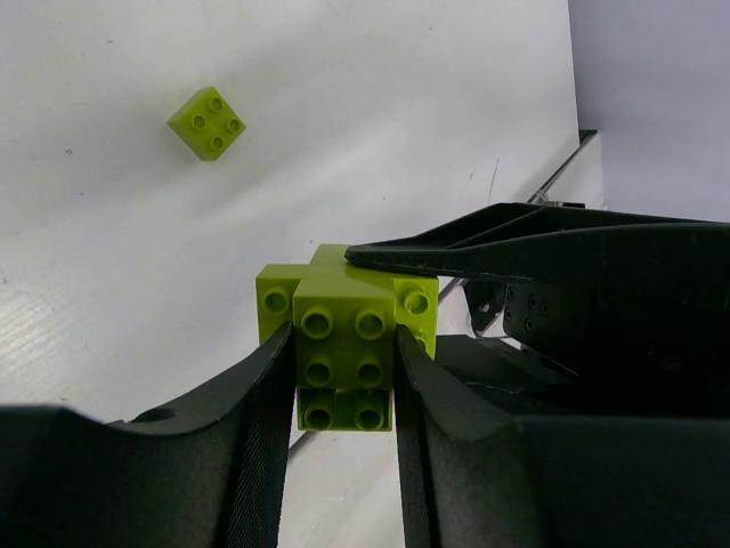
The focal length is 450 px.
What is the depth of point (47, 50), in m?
0.222
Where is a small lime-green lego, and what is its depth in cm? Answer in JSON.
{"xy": [203, 122], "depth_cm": 26.5}
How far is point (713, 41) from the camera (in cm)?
52.8
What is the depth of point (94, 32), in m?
0.234
